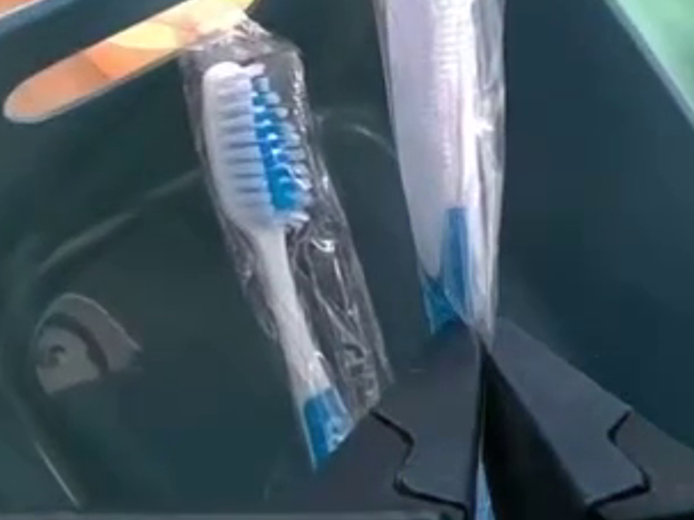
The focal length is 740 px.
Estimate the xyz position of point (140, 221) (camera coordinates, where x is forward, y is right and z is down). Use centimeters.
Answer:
(18.0, -4.8, -0.9)

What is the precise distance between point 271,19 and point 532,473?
0.100m

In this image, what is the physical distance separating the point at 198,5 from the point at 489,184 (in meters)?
0.068

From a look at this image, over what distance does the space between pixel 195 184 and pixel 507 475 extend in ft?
0.398

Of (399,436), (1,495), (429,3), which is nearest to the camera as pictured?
(399,436)

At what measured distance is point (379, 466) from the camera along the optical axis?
2.54 inches

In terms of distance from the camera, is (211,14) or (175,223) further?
(175,223)

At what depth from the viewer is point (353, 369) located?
14.5cm

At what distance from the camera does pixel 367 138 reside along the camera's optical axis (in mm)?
191

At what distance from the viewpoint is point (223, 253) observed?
183 millimetres

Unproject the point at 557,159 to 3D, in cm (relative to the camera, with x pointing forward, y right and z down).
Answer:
(15.8, 4.6, -2.2)

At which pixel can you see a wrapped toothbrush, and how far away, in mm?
[424,12], 97 mm

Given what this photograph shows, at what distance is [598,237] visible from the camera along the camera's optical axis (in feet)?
0.533

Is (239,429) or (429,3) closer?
(429,3)

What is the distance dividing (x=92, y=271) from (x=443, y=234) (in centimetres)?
10.5

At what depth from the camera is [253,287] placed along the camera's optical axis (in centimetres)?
14.2

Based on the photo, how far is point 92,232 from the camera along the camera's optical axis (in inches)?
6.92

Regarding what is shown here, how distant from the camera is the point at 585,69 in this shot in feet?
0.453
